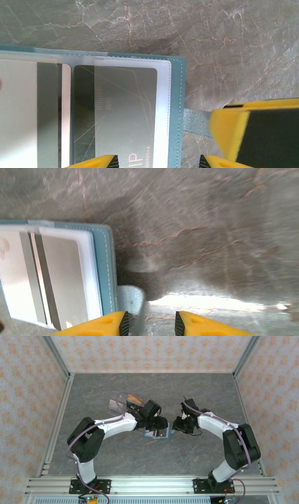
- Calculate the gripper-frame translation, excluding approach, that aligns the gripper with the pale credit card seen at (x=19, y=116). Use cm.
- 8 cm to the left / 1 cm up
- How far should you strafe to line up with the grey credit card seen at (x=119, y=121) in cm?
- 3 cm to the left
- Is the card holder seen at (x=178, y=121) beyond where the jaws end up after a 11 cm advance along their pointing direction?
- no
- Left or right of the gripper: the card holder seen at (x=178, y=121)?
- right
